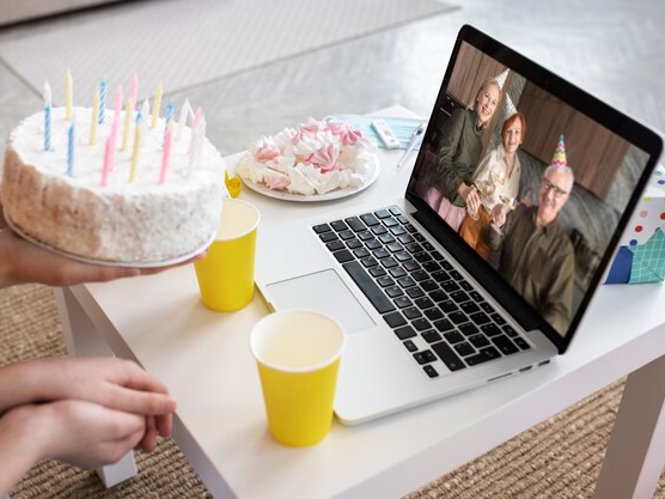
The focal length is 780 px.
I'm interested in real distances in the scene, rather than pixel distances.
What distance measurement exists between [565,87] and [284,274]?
366 millimetres

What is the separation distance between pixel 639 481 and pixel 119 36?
7.96 ft

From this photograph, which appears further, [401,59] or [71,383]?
[401,59]

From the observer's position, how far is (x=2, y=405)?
2.31 feet

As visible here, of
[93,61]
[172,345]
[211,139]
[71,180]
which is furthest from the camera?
[93,61]

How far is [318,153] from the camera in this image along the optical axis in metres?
1.06

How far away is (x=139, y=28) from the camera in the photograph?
2944mm

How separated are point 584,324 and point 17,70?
2.31 metres

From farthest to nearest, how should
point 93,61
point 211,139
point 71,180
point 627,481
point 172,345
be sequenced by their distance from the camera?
1. point 93,61
2. point 211,139
3. point 627,481
4. point 172,345
5. point 71,180

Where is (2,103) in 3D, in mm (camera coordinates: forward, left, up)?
(2419, 1030, 456)

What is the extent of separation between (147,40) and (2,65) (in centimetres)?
51

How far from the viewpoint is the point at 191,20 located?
9.94 ft

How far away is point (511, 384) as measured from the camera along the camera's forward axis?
771 millimetres

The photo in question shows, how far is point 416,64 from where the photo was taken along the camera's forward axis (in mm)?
2736

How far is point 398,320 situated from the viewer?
2.72ft

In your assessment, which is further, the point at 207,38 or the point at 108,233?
the point at 207,38

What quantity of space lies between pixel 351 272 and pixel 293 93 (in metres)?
1.69

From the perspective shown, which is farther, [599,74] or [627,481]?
[599,74]

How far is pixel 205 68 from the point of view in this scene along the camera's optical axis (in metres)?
2.64

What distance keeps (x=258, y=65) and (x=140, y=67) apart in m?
0.40

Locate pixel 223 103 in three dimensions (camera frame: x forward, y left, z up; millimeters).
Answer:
(2439, 344, 458)

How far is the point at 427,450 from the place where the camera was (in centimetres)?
70

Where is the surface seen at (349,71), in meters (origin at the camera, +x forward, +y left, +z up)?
(2.66, -0.06, 0.61)
